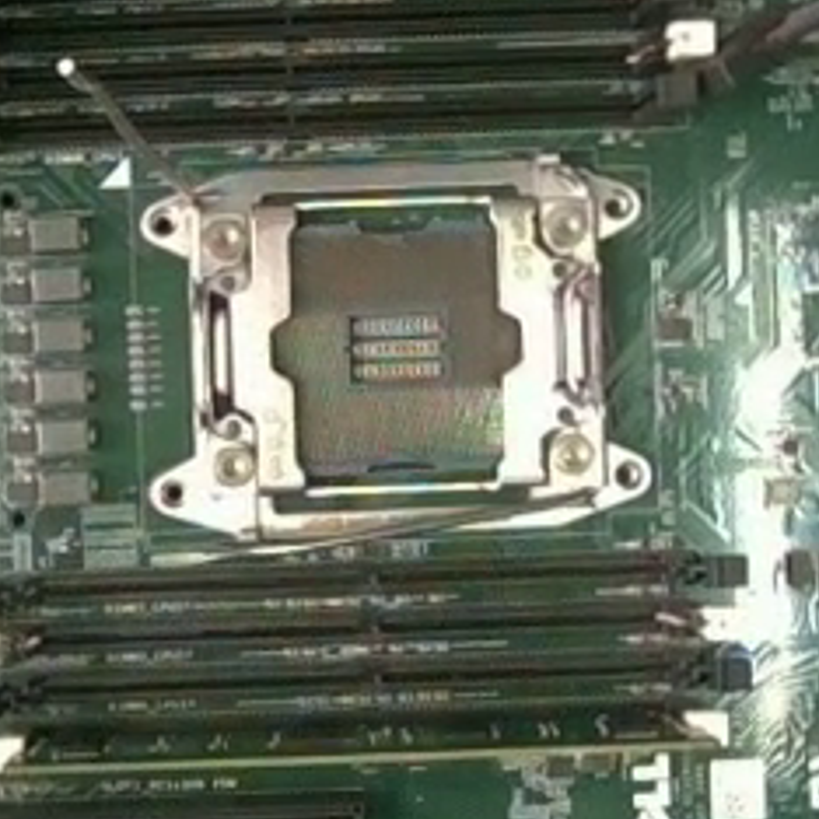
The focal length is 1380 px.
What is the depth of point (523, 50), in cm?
28.7
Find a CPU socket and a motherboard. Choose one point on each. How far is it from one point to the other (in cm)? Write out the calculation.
CPU socket: at (393, 323), depth ≈ 28.7 cm
Motherboard: at (302, 404), depth ≈ 28.6 cm
Offset across the image ≈ 2.5 cm
Depth offset = 28.7 − 28.6 = 0.1 cm
Distance = √(offset across the image² + depth offset²) = √(2.5² + 0.1²) = 2.5 cm
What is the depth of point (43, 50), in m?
0.287
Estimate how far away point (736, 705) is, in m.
0.289
